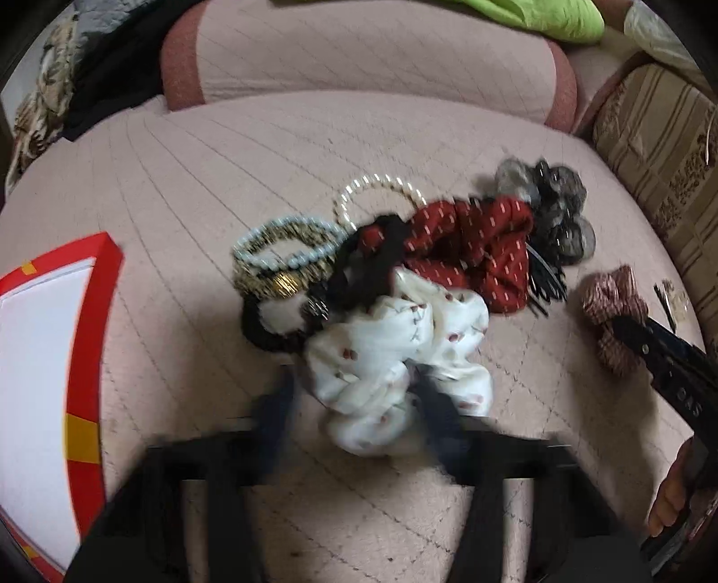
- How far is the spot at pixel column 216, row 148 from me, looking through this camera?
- It's about 219 millimeters away.
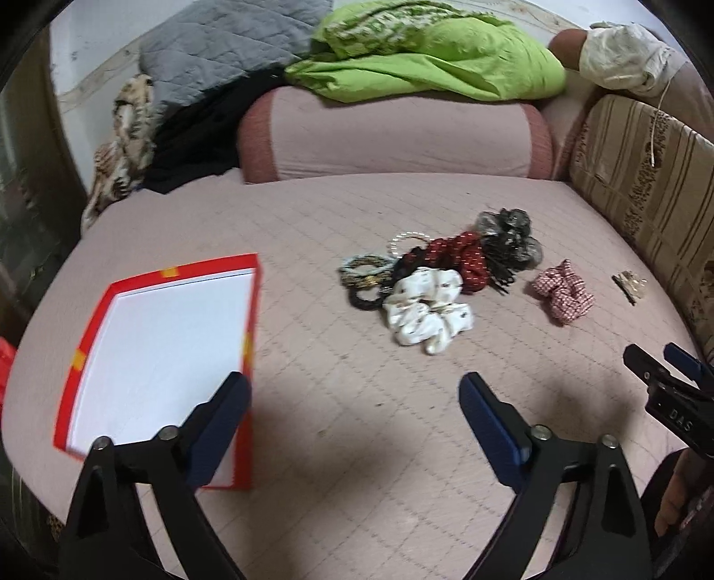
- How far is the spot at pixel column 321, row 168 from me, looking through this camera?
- It's about 561 millimeters away.
